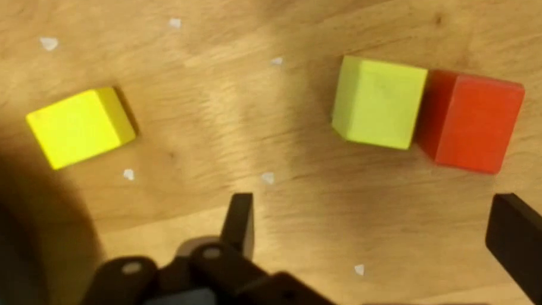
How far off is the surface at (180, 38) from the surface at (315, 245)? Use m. 0.126 m
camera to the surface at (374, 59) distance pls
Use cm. 20.8 cm
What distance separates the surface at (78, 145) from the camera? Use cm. 21.3 cm
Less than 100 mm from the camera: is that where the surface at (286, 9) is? no
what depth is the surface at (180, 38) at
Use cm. 21.7 cm
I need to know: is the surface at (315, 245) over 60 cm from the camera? no
